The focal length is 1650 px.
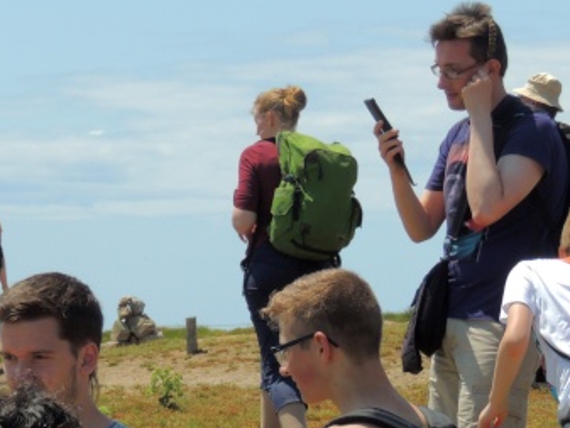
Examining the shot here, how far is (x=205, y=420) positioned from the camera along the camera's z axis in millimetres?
13065

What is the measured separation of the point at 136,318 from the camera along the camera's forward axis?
20952 mm

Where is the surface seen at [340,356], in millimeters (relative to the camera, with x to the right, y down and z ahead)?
(137, 348, 4053)

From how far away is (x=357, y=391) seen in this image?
4.02 metres

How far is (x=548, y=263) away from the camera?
612cm

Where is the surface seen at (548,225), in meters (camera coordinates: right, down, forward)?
(1.04, 0.05, 6.64)

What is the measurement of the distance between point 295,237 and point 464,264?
2627 millimetres

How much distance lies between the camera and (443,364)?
22.7 ft

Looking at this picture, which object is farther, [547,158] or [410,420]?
[547,158]

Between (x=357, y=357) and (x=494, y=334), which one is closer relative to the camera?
(x=357, y=357)

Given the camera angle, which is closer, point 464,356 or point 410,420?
point 410,420

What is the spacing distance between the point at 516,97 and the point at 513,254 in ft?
2.05

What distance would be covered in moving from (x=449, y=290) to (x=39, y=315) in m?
2.91

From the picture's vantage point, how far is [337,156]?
921 centimetres

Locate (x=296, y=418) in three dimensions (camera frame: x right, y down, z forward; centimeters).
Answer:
(7, 117, 941)

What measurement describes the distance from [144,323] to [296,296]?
17.0 metres

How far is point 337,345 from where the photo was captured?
405 centimetres

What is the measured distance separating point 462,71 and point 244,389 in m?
8.71

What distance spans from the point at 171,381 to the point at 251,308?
15.3 ft

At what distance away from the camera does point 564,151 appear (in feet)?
21.7

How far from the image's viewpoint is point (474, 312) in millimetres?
6618
